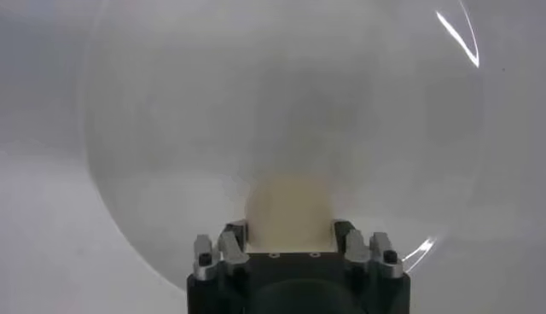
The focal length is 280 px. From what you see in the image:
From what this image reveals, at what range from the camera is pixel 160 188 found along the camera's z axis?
0.702ft

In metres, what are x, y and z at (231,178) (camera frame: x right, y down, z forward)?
(-0.034, 0.013, 0.222)

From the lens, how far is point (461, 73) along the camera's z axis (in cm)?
22.5

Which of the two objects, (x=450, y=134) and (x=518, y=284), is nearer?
(x=450, y=134)

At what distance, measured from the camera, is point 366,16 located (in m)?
0.217

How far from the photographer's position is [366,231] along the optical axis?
0.241m

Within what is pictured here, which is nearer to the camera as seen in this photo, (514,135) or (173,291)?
(173,291)

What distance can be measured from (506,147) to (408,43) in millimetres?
145

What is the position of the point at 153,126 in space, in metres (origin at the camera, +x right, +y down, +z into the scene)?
(-0.090, -0.026, 0.208)

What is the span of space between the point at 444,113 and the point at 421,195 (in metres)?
0.072

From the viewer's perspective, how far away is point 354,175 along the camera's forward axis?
0.773 feet

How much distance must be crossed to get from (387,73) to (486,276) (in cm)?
22.6

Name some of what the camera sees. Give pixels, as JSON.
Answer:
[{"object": "baozi", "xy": [288, 209]}]

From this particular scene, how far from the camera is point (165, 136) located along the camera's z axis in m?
0.210

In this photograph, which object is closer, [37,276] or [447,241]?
[37,276]

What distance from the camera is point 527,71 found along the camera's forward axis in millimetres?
257

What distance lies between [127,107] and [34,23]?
0.085m

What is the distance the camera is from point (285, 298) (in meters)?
0.128
